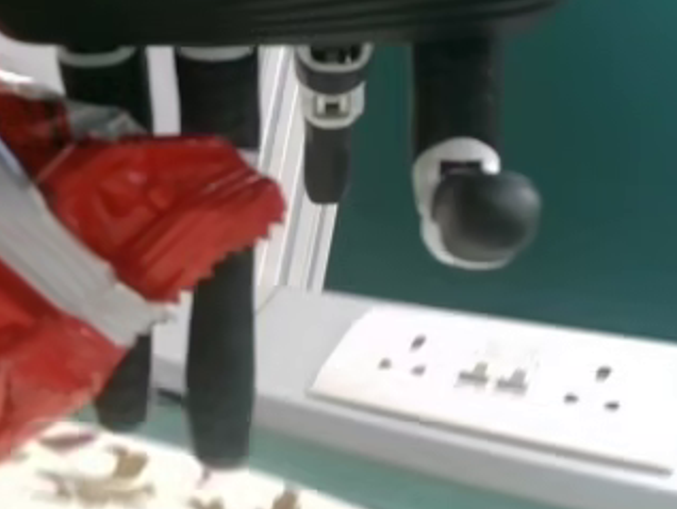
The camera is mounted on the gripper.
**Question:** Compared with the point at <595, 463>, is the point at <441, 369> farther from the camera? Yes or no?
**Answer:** yes

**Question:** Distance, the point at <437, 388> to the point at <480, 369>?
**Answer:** 0.027 meters

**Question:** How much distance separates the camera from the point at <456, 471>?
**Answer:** 0.386 meters

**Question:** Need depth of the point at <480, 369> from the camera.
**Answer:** 0.432 meters

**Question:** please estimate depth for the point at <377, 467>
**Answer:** 0.405 meters

